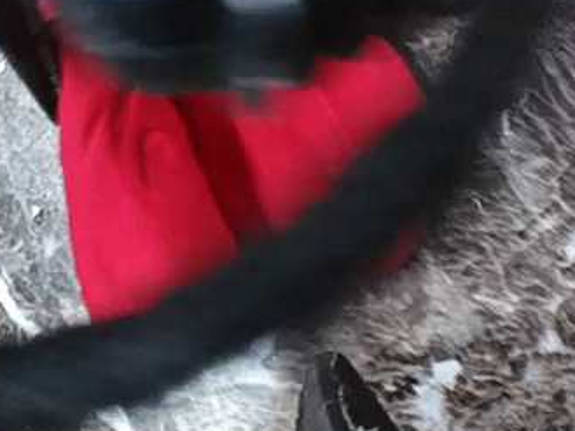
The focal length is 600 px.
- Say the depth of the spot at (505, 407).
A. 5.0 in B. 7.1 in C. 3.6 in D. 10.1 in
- A.
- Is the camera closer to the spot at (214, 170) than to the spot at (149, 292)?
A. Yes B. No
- B.
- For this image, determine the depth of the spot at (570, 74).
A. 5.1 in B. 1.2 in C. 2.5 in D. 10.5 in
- A.
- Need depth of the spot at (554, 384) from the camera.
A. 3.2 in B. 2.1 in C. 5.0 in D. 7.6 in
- C.
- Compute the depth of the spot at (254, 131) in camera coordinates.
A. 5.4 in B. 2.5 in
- A.
